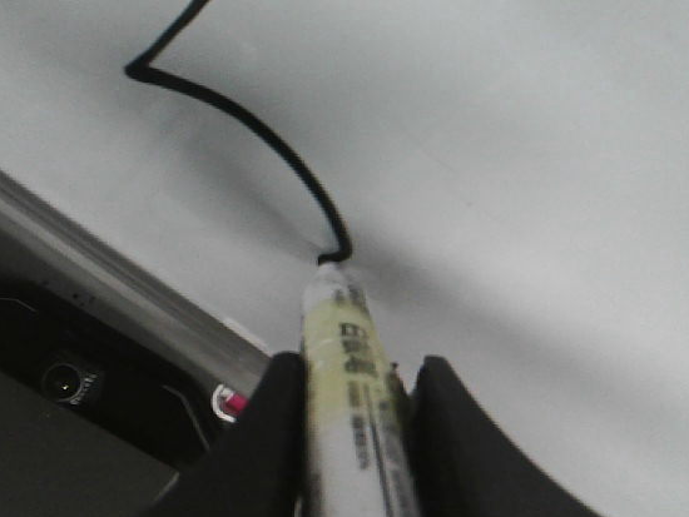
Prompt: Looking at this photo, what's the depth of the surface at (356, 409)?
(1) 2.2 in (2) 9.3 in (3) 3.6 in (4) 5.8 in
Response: (3)

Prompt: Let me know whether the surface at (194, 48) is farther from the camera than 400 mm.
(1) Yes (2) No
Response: (2)

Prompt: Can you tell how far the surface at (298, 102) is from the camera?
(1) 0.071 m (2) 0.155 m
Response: (2)

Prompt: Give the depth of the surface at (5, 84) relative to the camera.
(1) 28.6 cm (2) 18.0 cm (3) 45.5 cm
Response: (2)

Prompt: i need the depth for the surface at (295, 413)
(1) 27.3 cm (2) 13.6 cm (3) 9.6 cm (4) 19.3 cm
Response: (3)

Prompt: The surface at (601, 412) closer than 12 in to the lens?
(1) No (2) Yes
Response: (2)

